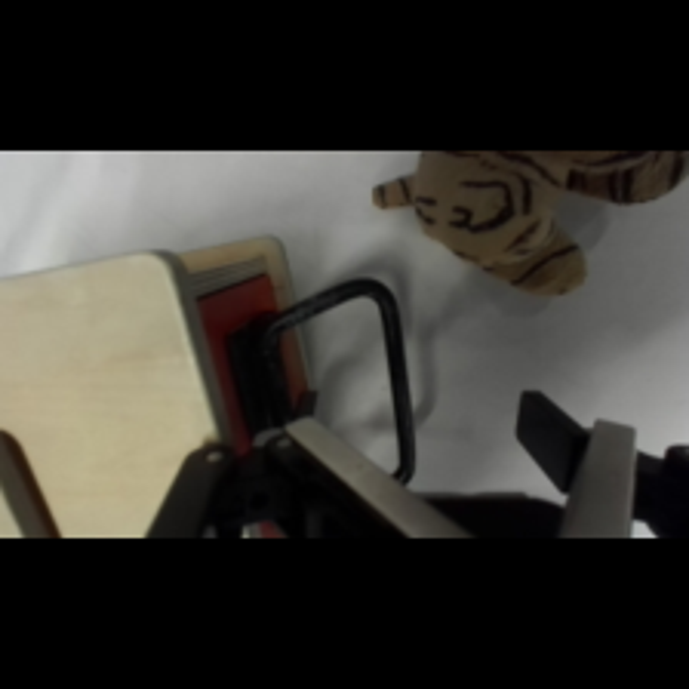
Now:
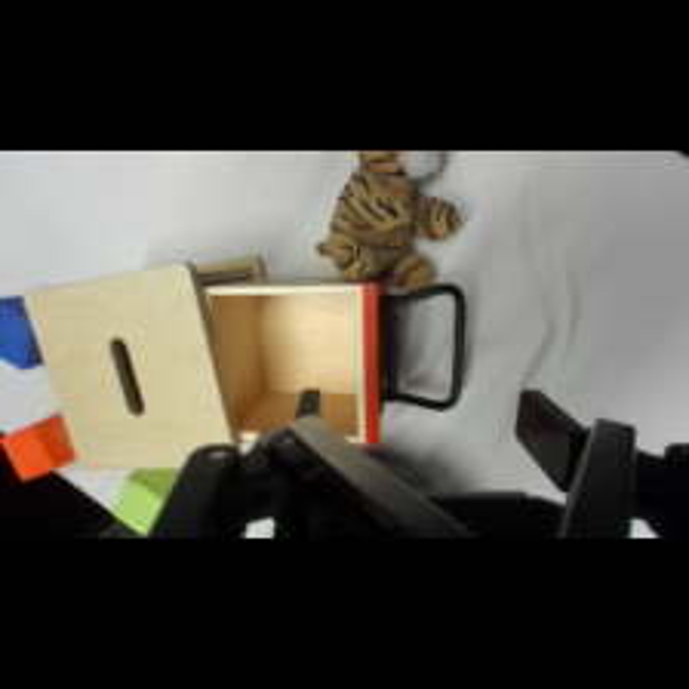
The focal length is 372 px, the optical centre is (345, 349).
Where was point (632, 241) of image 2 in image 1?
out of view
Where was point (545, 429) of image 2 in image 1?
on the gripper
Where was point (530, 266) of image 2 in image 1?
out of view
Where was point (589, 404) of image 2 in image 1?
out of view
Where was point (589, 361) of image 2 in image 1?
out of view
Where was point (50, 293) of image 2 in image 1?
out of view
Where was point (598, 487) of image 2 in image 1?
on the gripper
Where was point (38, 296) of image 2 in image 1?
out of view
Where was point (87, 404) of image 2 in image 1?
out of view
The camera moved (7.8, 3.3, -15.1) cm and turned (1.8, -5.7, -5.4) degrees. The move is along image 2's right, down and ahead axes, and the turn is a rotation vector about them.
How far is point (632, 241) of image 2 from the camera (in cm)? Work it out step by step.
In image 1: out of view, so can't triangulate
Estimated depth ≈ 27.6 cm
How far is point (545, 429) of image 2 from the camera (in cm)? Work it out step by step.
In image 1: it moves with the camera, so can't triangulate
Estimated depth ≈ 12.8 cm
